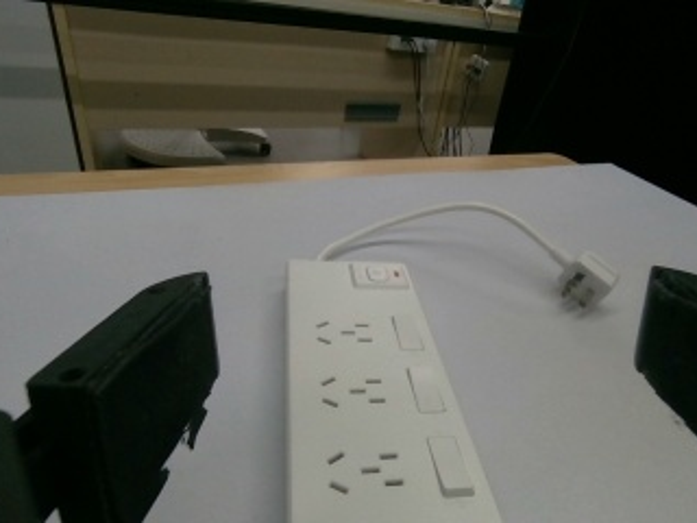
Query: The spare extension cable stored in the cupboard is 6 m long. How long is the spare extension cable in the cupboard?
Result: 6 m
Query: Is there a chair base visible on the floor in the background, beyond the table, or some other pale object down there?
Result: Yes, a pale object
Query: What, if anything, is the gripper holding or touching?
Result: Nothing
Query: Which is farther from the spot the photo was taken from, the power strip at (x=373, y=393) or the spot at pixel (x=319, y=144)?
Result: the spot at pixel (x=319, y=144)
Query: Let me check the distance from the spot at pixel (x=319, y=144) to the power strip at (x=373, y=393). [mm]
Result: 1964 mm
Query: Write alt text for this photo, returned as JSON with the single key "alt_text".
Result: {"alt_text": "A white power strip with its cord and plug lying on a pale tabletop, seen between two black gripper fingers."}
Query: Give me the depth of the spot at pixel (x=358, y=223). [mm]
Result: 441 mm
Query: Is the spot at pixel (x=589, y=284) at less than 700 mm from the camera? (Y/N)
Result: Y
